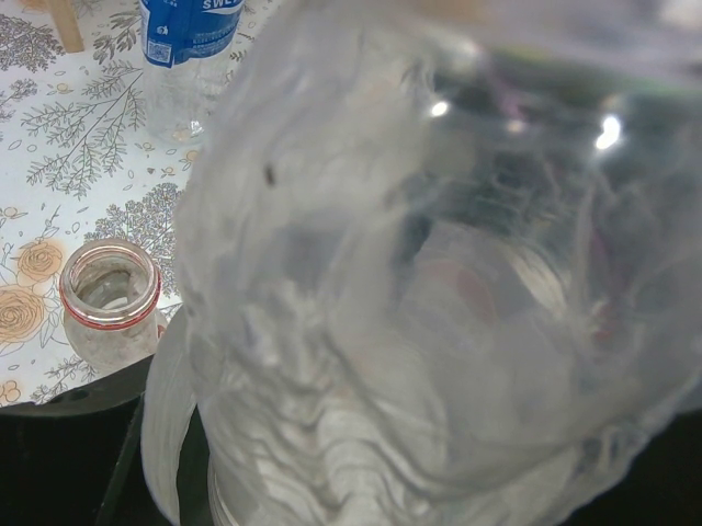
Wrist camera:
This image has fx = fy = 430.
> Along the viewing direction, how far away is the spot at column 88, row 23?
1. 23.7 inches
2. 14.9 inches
2.
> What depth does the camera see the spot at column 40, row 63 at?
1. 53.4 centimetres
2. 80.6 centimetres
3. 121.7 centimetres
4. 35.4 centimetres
4.
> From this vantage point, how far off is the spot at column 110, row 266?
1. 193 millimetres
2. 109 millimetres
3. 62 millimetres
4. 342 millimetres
1.
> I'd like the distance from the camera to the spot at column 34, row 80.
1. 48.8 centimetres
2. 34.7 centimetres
2.
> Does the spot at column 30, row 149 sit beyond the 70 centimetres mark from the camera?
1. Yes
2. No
2.
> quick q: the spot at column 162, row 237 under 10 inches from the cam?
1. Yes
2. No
2.
